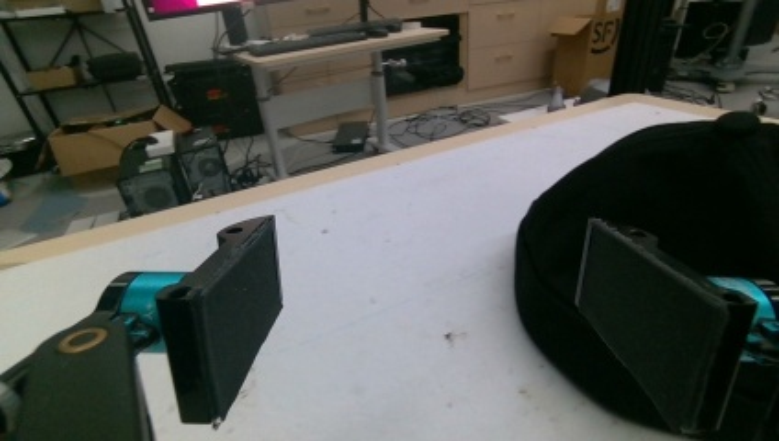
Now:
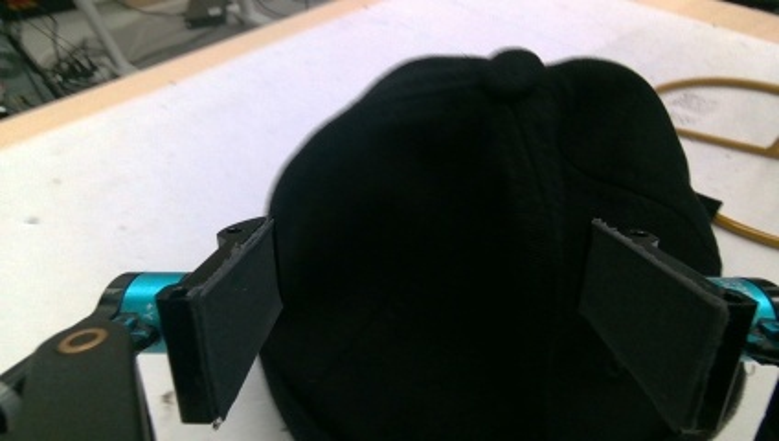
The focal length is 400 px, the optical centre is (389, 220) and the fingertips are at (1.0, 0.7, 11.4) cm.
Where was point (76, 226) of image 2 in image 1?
[355, 237]
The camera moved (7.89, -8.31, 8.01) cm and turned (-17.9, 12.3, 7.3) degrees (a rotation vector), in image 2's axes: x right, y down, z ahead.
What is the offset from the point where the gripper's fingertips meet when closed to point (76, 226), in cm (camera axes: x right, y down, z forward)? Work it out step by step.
In image 1: (355, 237)
Lens distortion: small
Corrected for the turn = (355, 237) rotated by (17.9, -12.3, -7.3) degrees = (256, 118)
Disparity in x = 256 - 76 = 180 px
Pixels from centre = 256 - 389 = -133 px
Depth = (focal length · move right - pixels from centre · move ahead) / disparity = (400 · 7.89 - (-133) · 8.01) / 180 = (3156 - (-1065.33)) / 180 = 4221.33 / 180 = 23.5 cm
Right of the camera ≈ -18.6 cm
Down from the camera ≈ 0.4 cm
From the fingertips = (right, down, depth) - fingertips = (-18.6, 0.4, 23.5) - (1.0, 0.7, 11.4) = (-19.6, -0.3, 12.1) cm
Would the fingertips close on that exact spot? no
